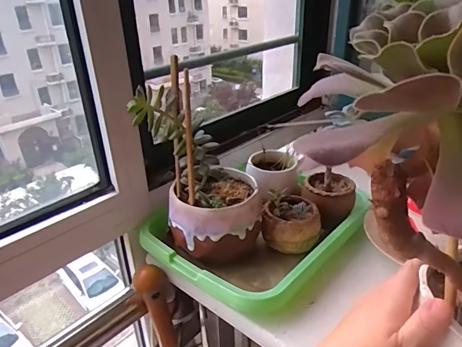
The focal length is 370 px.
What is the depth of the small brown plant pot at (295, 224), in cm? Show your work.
Edges: (261, 224), (321, 225)
Actual size ~ 8.7 cm
Size in the image = sqrt((321 - 261)**2 + (225 - 224)**2) = 60 px
Distance = focal length * actual size / size in the image = 370 * 8.7 / 60 = 53.6 cm
